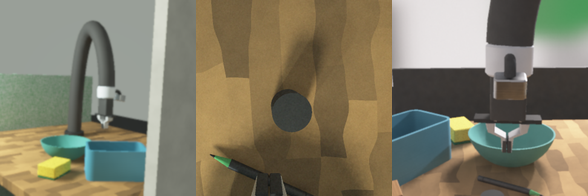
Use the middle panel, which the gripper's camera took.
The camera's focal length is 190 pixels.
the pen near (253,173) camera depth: 18.1 cm.
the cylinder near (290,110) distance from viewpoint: 15.3 cm.
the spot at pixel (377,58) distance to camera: 19.3 cm.
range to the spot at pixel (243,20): 16.8 cm.
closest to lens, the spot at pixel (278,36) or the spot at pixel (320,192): The spot at pixel (278,36).
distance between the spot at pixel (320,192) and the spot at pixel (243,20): 19.1 cm.
